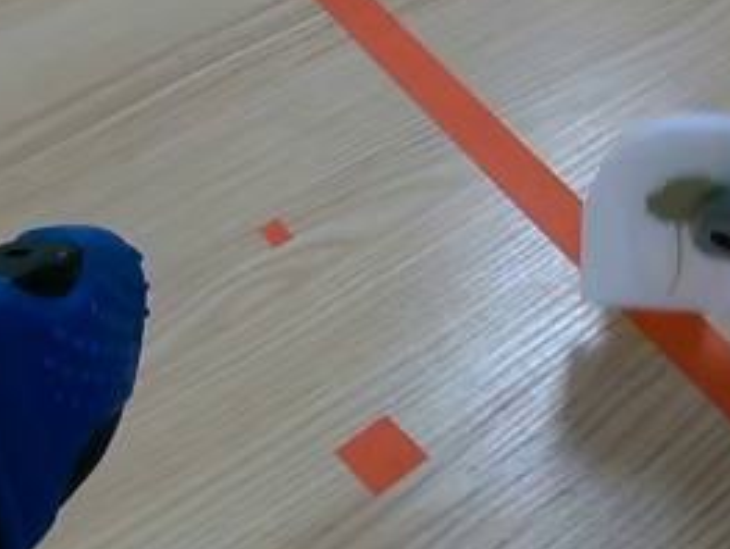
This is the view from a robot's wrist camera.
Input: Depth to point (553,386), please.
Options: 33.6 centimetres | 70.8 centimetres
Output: 33.6 centimetres
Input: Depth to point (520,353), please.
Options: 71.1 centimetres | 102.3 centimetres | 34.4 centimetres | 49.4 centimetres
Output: 34.4 centimetres
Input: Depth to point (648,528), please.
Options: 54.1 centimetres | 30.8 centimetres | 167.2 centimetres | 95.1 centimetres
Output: 30.8 centimetres
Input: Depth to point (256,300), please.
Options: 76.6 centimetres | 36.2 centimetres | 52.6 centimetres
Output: 36.2 centimetres
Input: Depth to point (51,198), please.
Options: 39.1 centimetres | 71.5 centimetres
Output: 39.1 centimetres
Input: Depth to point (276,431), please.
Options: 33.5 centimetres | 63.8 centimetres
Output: 33.5 centimetres
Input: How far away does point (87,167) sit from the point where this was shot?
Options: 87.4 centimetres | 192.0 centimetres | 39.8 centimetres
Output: 39.8 centimetres
